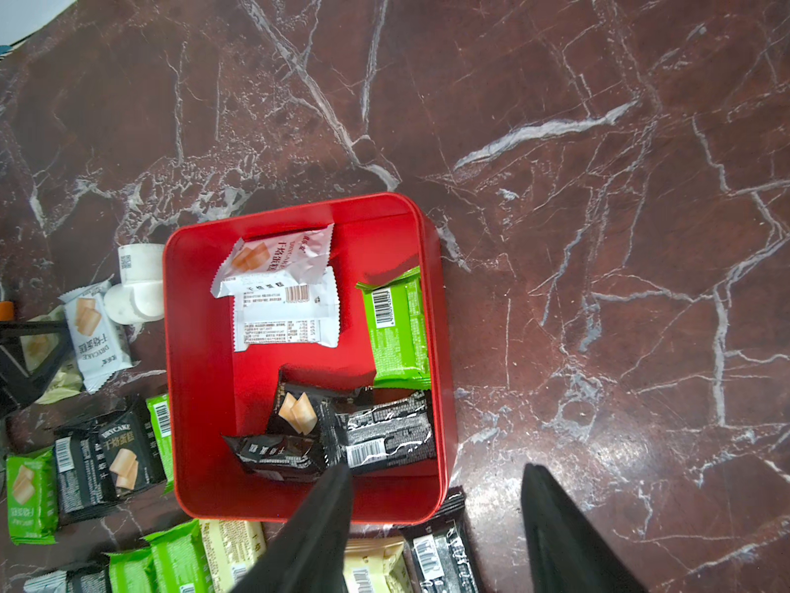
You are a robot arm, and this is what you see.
The distance from the camera to the green packet at column 391, row 301 comes out to 24cm.
To bring the fingertips to the red box at column 385, row 239, the gripper must move 4cm left, 1cm up and 19cm forward.
The white cookie packet at column 286, row 314 is located 20cm from the end effector's fingertips.
